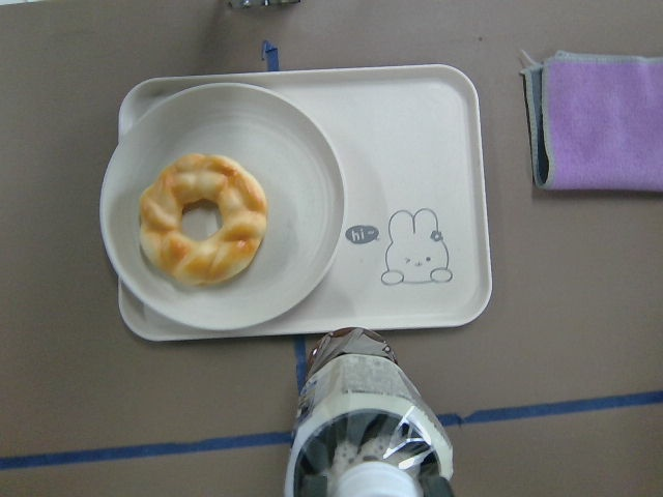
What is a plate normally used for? It is used for holding and serving food.
does the camera sit more than 20 centimeters from the line-drawn animal near (413,249) Yes
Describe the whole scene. A ring-shaped, golden bread-like item sits on a white plate, which rests on a white tray with a bunny drawing. A folded purple cloth lies to the right on the brownish surface, which is marked with blue tape. Part of a gripper with a whitish, shiny-lined body reaches in from the bottom.
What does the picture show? It shows a tabletop with a ring-shaped bread-like item on a plate and tray, a folded purple cloth, and a gripper at the bottom.
camera to the point at (101,421) distance pls
I need it in cm. Use a full sentence. The camera sees the point at (101,421) at a depth of 39.9 centimeters.
